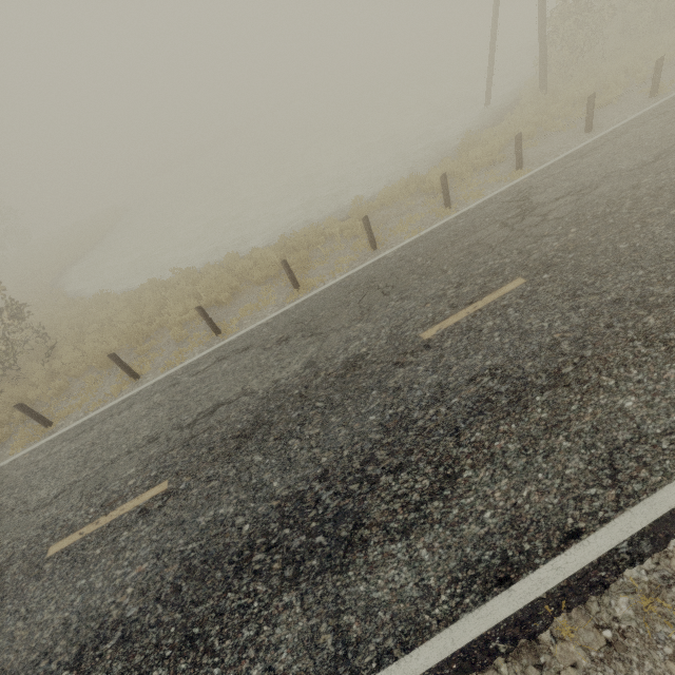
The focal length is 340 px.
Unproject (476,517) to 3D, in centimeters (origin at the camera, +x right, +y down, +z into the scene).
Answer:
(160, 208, 390)

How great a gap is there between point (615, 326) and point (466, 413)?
102 inches

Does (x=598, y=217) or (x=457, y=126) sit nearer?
(x=598, y=217)

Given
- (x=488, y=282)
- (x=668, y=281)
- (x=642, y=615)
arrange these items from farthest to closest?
(x=488, y=282) → (x=668, y=281) → (x=642, y=615)

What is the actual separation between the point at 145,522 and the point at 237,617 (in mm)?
2395

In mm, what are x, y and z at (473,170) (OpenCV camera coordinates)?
(4634, -5715, 11539)

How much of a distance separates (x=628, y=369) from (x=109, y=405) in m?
10.6

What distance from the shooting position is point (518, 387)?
483 cm

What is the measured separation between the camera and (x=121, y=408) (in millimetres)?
8250

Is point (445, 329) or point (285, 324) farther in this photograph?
point (285, 324)

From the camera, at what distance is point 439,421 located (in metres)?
4.88

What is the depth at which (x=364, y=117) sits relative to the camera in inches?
1152

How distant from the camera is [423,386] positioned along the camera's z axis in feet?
17.7

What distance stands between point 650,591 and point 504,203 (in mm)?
8251

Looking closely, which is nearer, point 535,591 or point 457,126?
point 535,591

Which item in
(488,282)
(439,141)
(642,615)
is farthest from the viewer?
(439,141)

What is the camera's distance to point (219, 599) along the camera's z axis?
4215mm

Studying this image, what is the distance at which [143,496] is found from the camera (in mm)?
5820

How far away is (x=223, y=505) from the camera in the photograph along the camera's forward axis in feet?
16.9

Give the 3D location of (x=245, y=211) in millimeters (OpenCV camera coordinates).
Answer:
(-5499, -7510, 20109)

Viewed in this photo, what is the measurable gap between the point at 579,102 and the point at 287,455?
15895 millimetres
